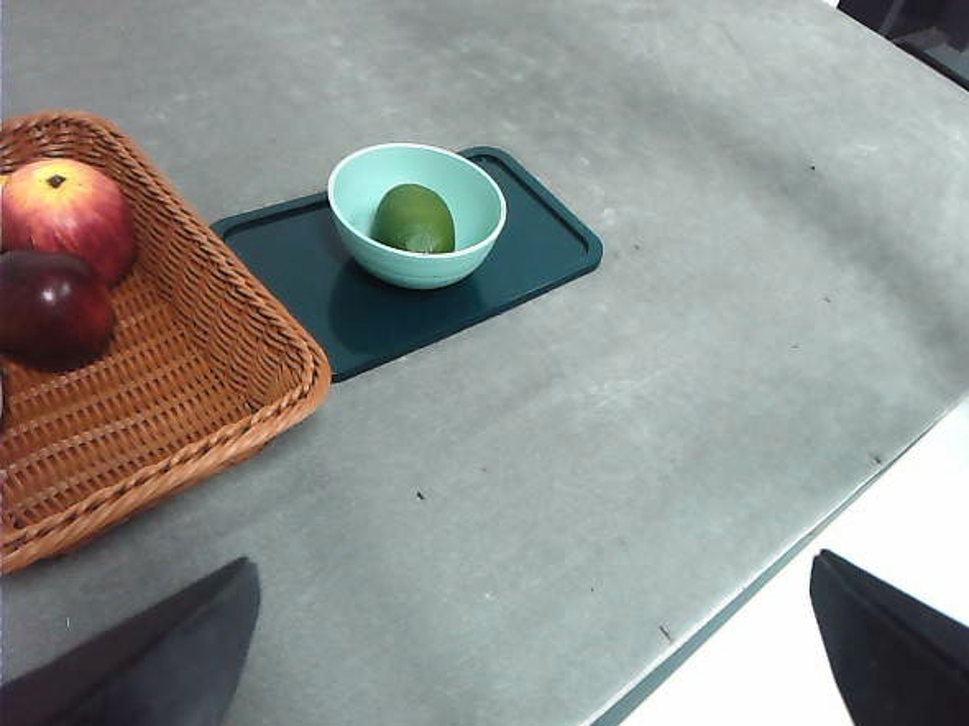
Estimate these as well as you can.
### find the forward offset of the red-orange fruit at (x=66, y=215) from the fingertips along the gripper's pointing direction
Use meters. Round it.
0.32 m from the fingertips.

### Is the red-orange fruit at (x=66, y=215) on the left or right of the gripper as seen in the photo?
Left for the red-orange fruit at (x=66, y=215).

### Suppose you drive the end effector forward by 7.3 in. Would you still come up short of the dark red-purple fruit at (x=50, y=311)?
yes

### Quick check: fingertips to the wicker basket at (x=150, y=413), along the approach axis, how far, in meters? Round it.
0.29 m forward.

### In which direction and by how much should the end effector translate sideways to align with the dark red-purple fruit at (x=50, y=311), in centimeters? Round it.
Best guess: 25 cm left.

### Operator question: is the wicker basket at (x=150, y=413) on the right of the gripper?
no

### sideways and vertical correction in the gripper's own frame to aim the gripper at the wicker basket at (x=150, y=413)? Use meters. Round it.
You'd move 0.22 m left and 0.09 m down.

